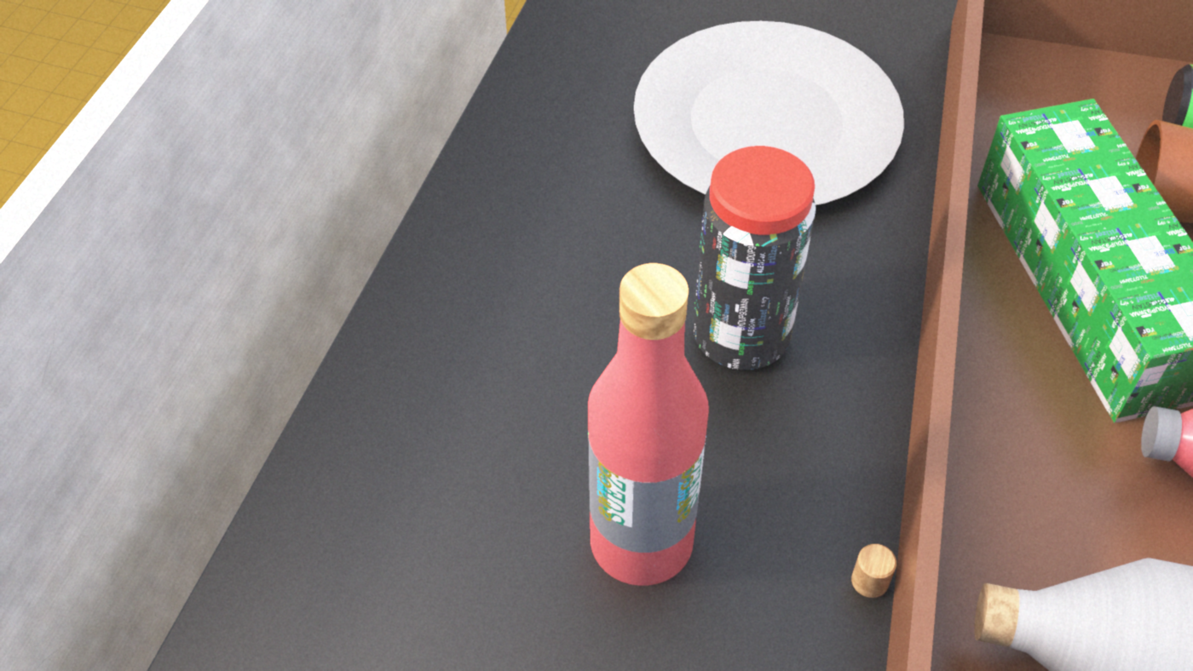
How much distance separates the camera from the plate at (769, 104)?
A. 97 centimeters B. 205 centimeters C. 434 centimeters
A. 97 centimeters
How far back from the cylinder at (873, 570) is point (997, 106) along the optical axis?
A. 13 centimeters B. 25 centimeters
B. 25 centimeters
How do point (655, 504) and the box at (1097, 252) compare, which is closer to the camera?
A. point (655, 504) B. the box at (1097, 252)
A. point (655, 504)
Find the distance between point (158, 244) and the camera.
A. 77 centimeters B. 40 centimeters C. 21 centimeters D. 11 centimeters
A. 77 centimeters
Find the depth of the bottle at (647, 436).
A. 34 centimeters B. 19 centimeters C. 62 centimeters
C. 62 centimeters
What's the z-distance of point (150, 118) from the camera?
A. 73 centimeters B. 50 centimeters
A. 73 centimeters
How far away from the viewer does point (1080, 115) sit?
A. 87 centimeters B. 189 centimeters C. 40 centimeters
A. 87 centimeters
